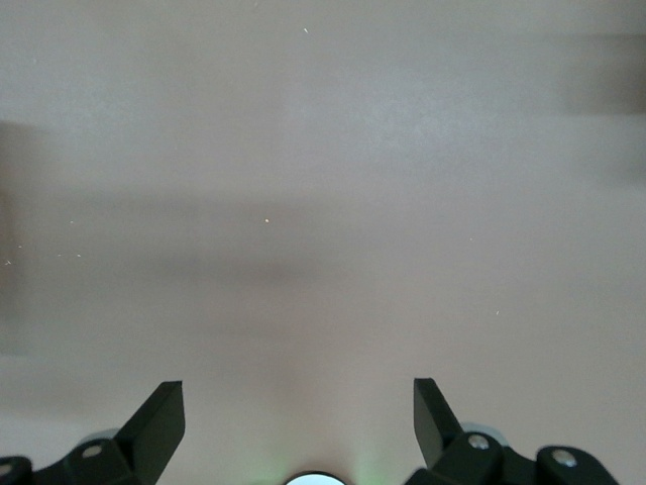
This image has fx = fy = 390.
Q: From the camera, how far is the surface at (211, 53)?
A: approximately 54.8 centimeters
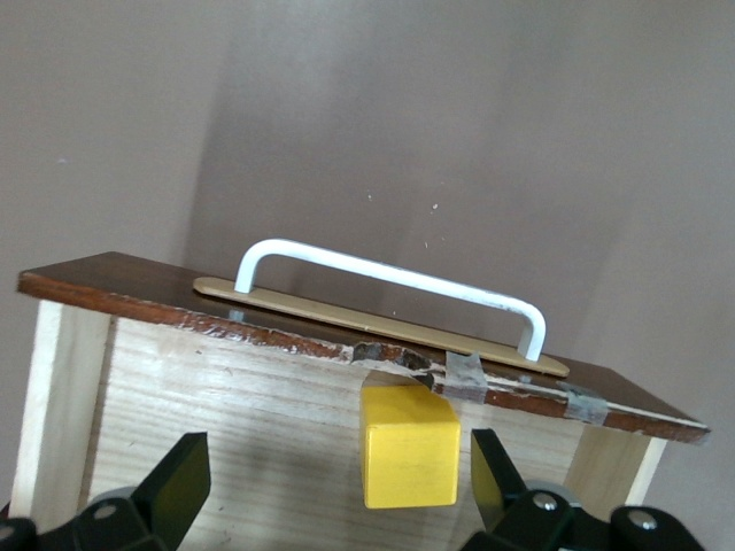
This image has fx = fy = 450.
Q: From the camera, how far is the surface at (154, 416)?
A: approximately 26.0 centimeters
